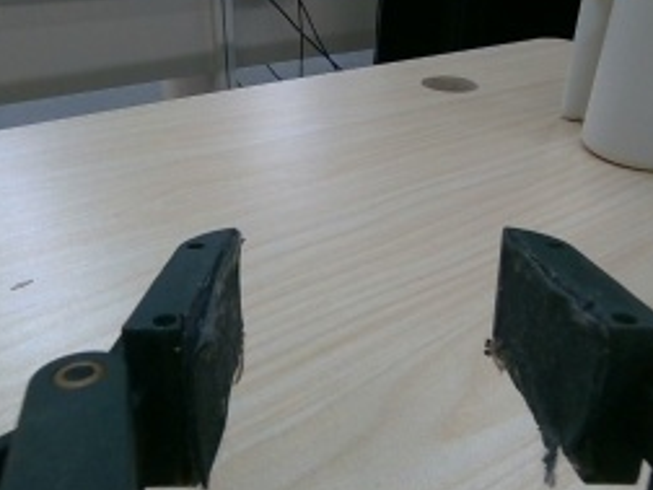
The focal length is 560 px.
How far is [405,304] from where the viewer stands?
226 mm

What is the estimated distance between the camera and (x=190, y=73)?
1.623 m

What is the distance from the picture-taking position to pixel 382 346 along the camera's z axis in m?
0.205

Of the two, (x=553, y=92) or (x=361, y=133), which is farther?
(x=553, y=92)

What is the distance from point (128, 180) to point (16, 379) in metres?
0.152

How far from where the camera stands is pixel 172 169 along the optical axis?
33.1 cm

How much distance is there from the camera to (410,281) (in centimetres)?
23.9

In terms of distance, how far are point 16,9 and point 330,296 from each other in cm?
141.4

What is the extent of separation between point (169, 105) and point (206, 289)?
37.8 centimetres

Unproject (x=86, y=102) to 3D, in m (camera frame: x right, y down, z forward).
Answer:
(-0.765, -0.456, 1.779)

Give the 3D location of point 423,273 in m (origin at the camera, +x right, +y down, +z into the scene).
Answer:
(0.042, 0.012, 0.244)

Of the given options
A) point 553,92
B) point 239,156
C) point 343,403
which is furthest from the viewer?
point 553,92

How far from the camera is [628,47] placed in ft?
1.018

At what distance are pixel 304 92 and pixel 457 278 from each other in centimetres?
27.3

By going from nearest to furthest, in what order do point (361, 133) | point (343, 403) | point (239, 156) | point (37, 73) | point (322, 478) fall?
point (322, 478), point (343, 403), point (239, 156), point (361, 133), point (37, 73)

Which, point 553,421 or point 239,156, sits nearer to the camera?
point 553,421

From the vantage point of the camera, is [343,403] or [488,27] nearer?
[343,403]

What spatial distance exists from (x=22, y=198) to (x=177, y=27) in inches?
54.67

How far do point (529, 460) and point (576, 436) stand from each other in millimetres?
99

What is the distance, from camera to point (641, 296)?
23.2 cm

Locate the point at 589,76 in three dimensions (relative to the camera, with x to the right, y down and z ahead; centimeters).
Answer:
(18.1, -11.6, 38.1)

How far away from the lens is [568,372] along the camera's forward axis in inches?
3.12

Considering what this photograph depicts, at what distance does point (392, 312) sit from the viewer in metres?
0.221
